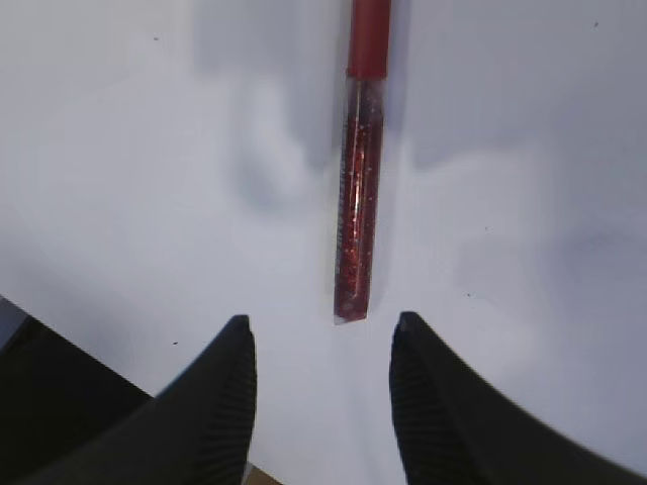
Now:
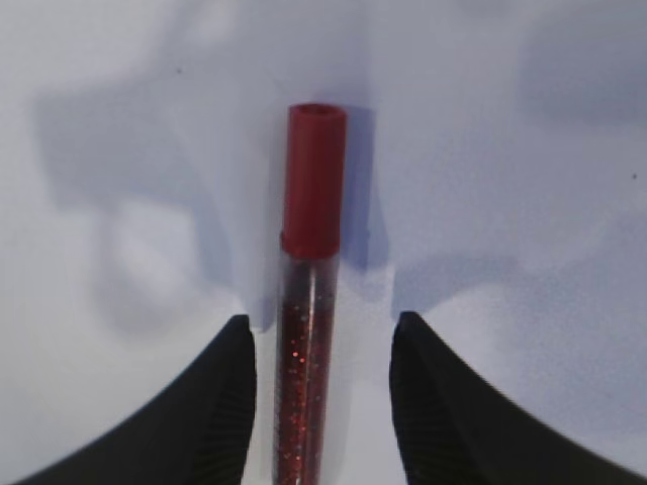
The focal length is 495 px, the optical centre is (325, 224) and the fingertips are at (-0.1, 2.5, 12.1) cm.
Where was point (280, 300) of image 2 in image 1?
[345, 117]
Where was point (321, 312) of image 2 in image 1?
[374, 125]
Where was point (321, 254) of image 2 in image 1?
[375, 75]
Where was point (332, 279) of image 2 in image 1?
[381, 100]
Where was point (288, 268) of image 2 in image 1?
[352, 88]
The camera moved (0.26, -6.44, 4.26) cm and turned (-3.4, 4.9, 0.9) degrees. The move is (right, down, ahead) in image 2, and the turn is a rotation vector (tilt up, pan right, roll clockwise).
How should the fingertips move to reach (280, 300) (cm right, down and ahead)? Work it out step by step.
Match in image 1: (345, 117)
Lens distortion: small
Corrected for the turn = (345, 117) rotated by (3.4, -4.9, -0.9) degrees = (301, 86)
Shift in y = 86 − 300 = -214 px
Pixels from centre = 86 − 224 = -138 px
Depth = (focal length × move down − pixels from centre × move ahead) ÷ shift = (495 × (-6.44) − (-138) × 4.26) ÷ (-214) = (-3187.8 − (-587.88)) ÷ (-214) = -2599.92 ÷ (-214) = 12.1 cm
Right of the camera = (x − centre x) × depth ÷ focal length = (280 − 325) × 12.1 ÷ 495 = -1.1 cm
Down from the camera = (y − centre y) × depth ÷ focal length = (300 − 224) × 12.1 ÷ 495 = 1.9 cm
Offset = (right, down, depth) − fingertips = (-1.1, 1.9, 12.1) − (-0.1, 2.5, 12.1) = (-1.0, -0.6, 0.0) cm
Would closing now pinch that exact spot? yes
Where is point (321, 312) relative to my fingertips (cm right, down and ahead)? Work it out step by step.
Match in image 1: (374, 125)
Lens distortion: small
Corrected for the turn = (374, 125) rotated by (3.4, -4.9, -0.9) degrees = (330, 94)
Shift in y = 94 − 312 = -218 px
Pixels from centre = 94 − 224 = -130 px
Depth = (focal length × move down − pixels from centre × move ahead) ÷ shift = (495 × (-6.44) − (-130) × 4.26) ÷ (-218) = (-3187.8 − (-553.8)) ÷ (-218) = -2634 ÷ (-218) = 12.1 cm
Right of the camera = (x − centre x) × depth ÷ focal length = (321 − 325) × 12.1 ÷ 495 = -0.1 cm
Down from the camera = (y − centre y) × depth ÷ focal length = (312 − 224) × 12.1 ÷ 495 = 2.2 cm
Offset = (right, down, depth) − fingertips = (-0.1, 2.2, 12.1) − (-0.1, 2.5, 12.1) = (0.0, -0.3, 0.0) cm
Would closing now pinch that exact spot? yes
